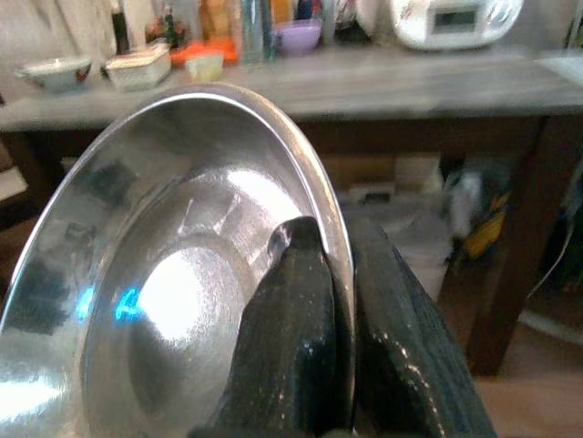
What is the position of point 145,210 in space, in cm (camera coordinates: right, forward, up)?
(-6.8, 17.2, 0.2)

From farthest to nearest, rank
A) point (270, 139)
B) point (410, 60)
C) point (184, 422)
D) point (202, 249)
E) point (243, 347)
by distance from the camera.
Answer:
point (410, 60) → point (202, 249) → point (184, 422) → point (270, 139) → point (243, 347)

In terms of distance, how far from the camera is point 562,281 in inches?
38.84

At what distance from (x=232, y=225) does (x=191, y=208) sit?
2.7 cm

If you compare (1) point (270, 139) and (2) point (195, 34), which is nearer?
(1) point (270, 139)

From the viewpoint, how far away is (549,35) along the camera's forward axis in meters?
1.01

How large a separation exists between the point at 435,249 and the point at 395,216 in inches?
5.65

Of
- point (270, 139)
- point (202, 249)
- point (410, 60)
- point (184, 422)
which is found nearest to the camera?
point (270, 139)

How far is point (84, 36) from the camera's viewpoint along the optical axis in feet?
3.80

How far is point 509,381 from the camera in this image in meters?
0.87

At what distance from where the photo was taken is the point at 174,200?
0.17 metres

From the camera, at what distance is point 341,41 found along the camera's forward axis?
0.99 metres

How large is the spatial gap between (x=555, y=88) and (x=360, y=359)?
63.2 cm

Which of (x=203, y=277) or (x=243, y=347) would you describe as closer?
(x=243, y=347)

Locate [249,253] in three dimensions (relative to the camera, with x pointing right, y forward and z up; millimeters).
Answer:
(-16, 137, -14)

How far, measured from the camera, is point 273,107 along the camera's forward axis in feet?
0.34

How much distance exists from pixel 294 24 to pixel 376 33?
22.9 cm

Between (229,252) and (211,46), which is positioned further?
(211,46)

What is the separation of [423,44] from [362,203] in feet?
1.45

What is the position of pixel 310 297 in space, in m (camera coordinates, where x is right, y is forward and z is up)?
(0.003, 0.064, -0.014)

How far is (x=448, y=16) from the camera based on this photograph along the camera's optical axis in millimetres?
805

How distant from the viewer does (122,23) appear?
0.86 metres

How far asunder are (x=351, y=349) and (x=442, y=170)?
1.15 meters
